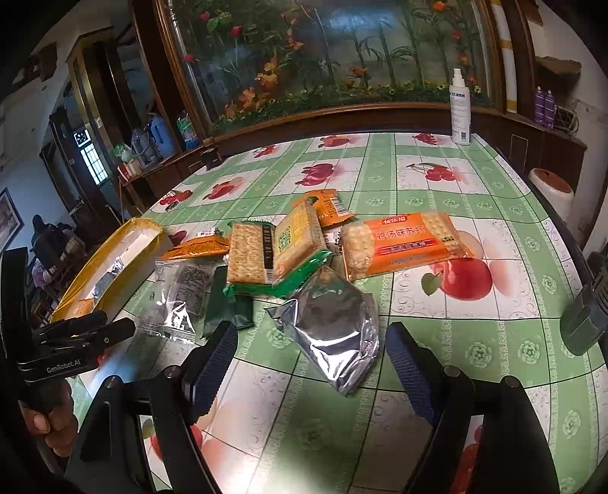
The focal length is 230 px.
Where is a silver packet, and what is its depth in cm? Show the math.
Location: (332, 319)
Opposite edges: (305, 353), (369, 294)
Size in the image = √((369 − 305)² + (353 − 294)²) = 87 px
Actual size ≈ 6.0 cm
Depth = focal length × actual size ÷ size in the image = 230 × 6.0 ÷ 87 = 15.9 cm
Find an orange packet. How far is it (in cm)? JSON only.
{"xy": [330, 209], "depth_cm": 26.1}
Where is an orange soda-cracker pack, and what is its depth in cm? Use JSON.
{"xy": [399, 242], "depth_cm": 19.1}
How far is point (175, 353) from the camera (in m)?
0.184
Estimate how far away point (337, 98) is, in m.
1.008
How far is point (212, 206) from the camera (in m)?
0.391
